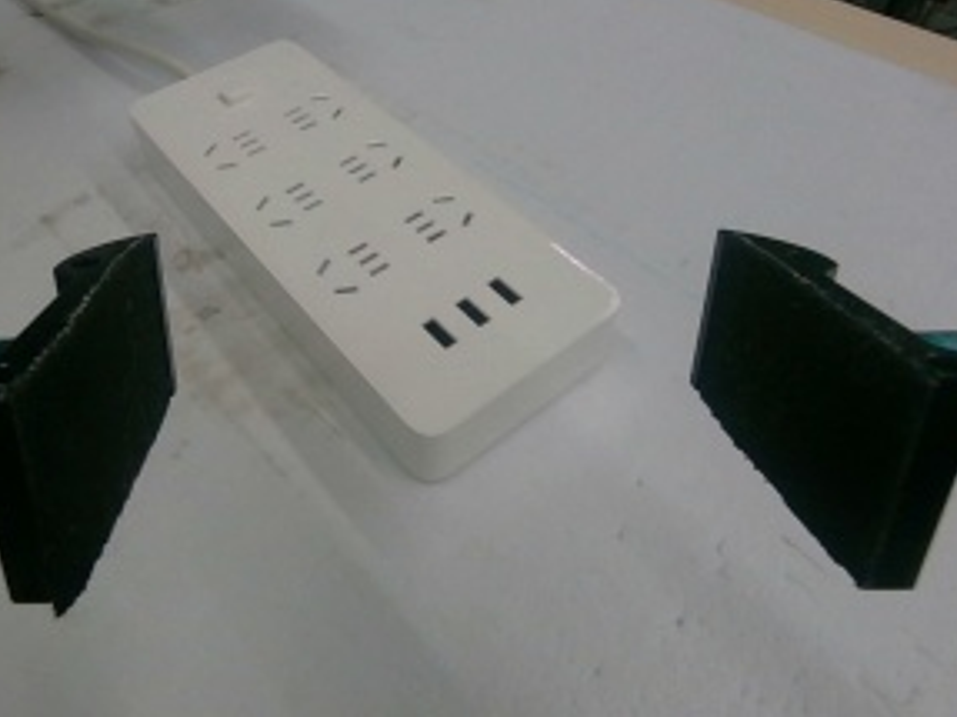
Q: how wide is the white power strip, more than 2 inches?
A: yes
